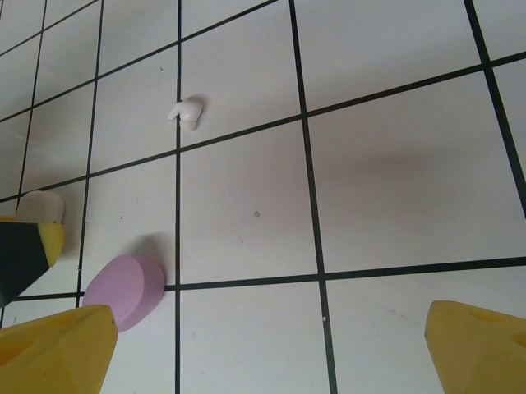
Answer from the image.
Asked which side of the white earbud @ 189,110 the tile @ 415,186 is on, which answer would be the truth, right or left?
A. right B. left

A

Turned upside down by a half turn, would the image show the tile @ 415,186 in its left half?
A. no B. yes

B

